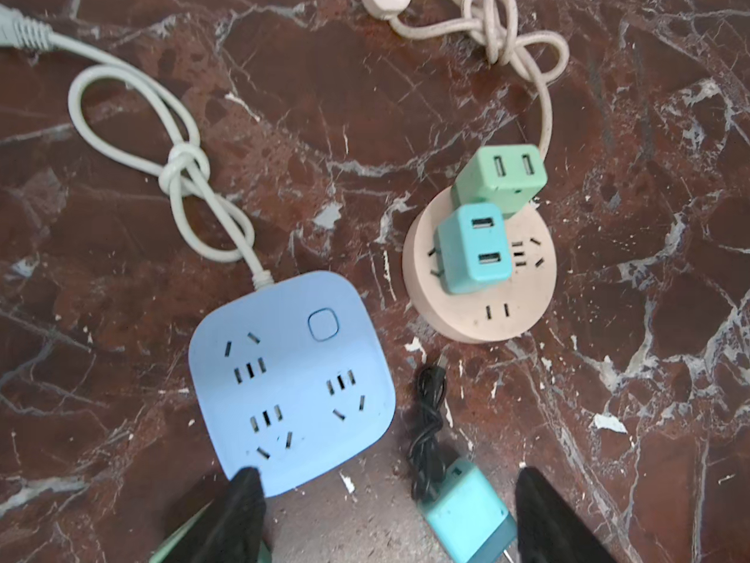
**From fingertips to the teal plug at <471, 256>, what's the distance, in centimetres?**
13.2 centimetres

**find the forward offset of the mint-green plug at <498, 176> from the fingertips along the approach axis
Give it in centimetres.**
15.4 centimetres

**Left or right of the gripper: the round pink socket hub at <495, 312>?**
Right

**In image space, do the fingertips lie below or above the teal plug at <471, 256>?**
Below

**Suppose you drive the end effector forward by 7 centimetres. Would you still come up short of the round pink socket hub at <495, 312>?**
Yes

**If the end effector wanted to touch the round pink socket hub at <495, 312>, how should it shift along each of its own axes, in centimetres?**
Right 6.9 centimetres, down 5.0 centimetres, forward 15.1 centimetres

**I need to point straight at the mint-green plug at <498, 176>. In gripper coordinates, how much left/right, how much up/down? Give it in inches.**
Right 2.4 inches, up 1.2 inches

